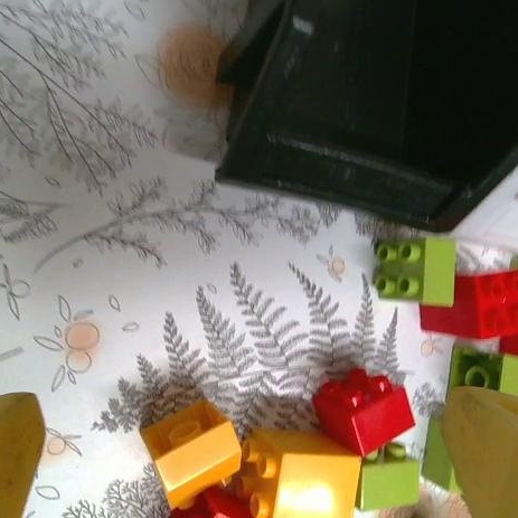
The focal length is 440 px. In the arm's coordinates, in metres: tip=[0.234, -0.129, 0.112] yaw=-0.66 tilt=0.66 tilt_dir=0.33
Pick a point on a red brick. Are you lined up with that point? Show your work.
Red brick: at (365, 408)
Where the gripper would land if it went straight down: (149, 349)
Gap right in the picture ≈ 0.086 m
Gap up in the picture ≈ -0.027 m
Picture right, in the arm's axes = (cos(yaw), sin(yaw)) = (cos(-0.66), sin(-0.66)) = (0.790, -0.613)
Picture up, in the arm's axes = (-sin(yaw), cos(yaw)) = (0.613, 0.790)
Move = gap right × picture right + gap up × picture up = 0.086 × (0.790, -0.613) + (-0.027) × (0.613, 0.790) = (0.051, -0.074) m
New position = tip + move = (0.234, -0.129) + (0.051, -0.074) = (0.285, -0.203) m
Length of the move = √(0.051² + (-0.074)²) = 0.090 m
Lined up (within 0.02 m)? 0.090 ≥ 0.02, so no
